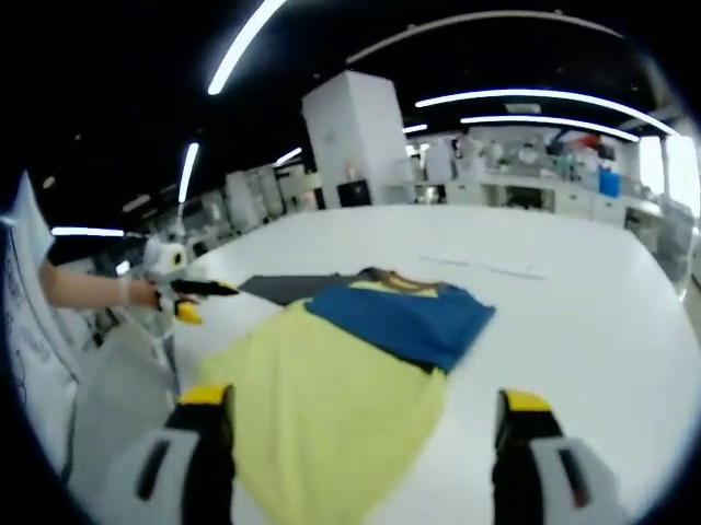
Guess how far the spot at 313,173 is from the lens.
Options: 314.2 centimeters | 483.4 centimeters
314.2 centimeters
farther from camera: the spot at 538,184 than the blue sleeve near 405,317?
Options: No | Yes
Yes
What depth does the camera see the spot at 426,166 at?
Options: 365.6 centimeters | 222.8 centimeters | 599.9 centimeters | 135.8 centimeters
222.8 centimeters
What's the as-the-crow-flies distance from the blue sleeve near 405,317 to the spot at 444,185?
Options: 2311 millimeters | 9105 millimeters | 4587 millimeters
2311 millimeters
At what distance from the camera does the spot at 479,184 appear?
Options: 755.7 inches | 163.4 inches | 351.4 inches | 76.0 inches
76.0 inches
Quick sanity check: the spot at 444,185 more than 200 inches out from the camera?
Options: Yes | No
No
